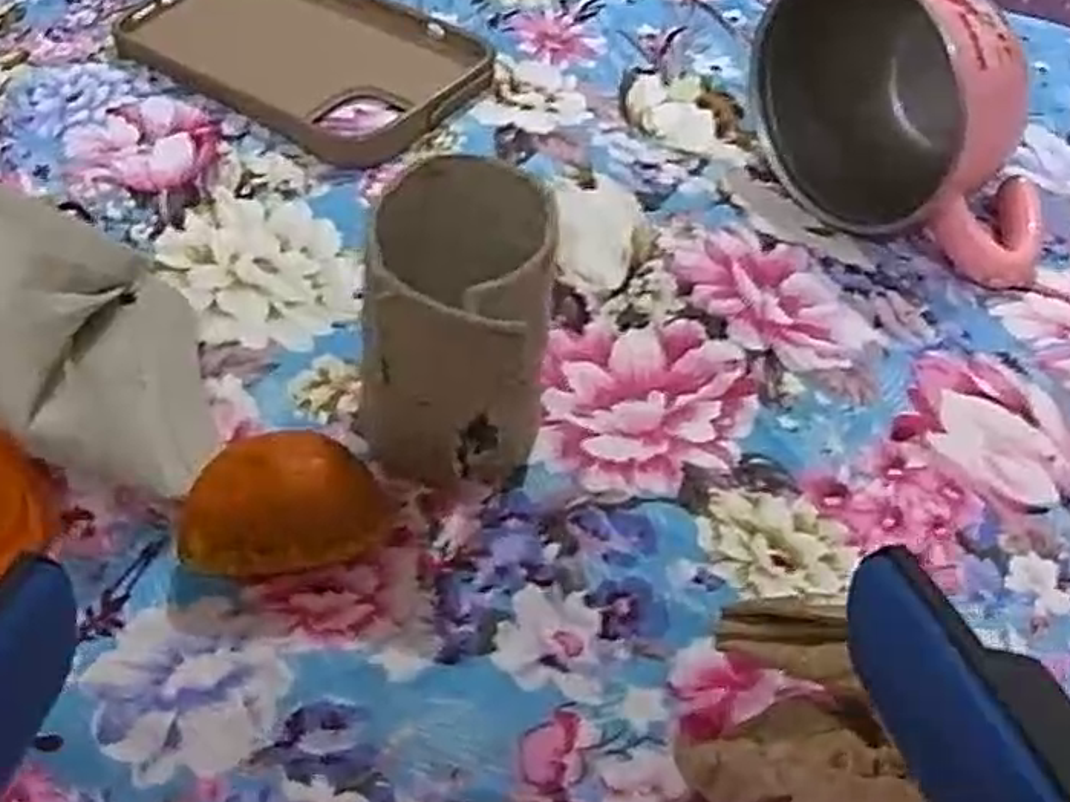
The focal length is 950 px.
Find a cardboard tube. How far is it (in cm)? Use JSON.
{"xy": [455, 323], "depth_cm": 16.0}
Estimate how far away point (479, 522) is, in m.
0.187
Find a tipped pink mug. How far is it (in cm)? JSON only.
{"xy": [914, 101], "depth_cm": 25.6}
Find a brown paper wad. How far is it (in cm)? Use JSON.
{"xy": [807, 775], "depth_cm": 11.6}
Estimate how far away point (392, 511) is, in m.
0.190
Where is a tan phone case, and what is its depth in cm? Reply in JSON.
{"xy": [309, 55], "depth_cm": 32.9}
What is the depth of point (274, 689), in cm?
15.8
